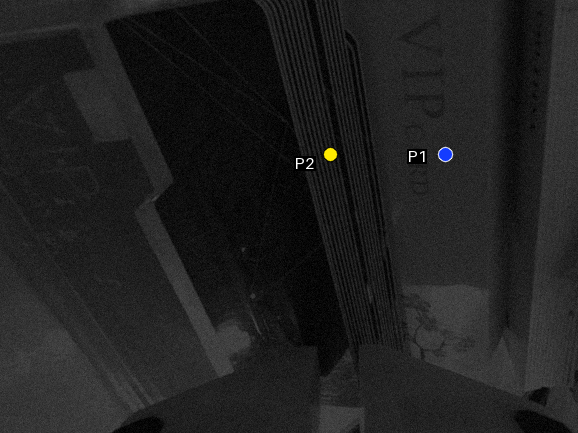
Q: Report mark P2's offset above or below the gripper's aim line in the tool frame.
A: 49 mm up
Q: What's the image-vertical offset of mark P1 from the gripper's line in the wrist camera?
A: 46 mm up
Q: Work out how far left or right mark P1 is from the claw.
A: 17 mm to the right
